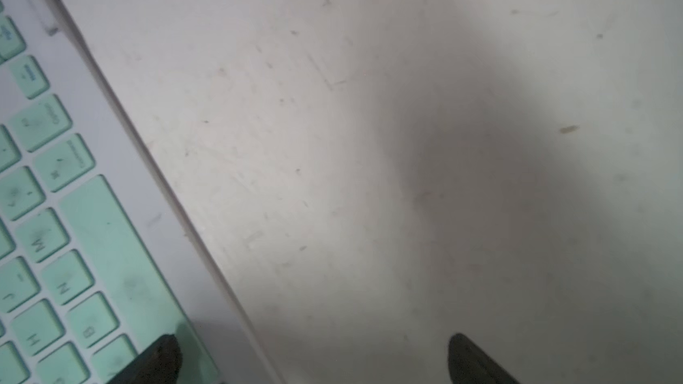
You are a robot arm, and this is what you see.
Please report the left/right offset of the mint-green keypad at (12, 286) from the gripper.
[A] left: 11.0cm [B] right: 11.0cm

[A] left: 11.0cm

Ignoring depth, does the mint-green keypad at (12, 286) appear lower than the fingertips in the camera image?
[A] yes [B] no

[B] no

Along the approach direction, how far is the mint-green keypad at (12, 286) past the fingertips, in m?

0.011m.

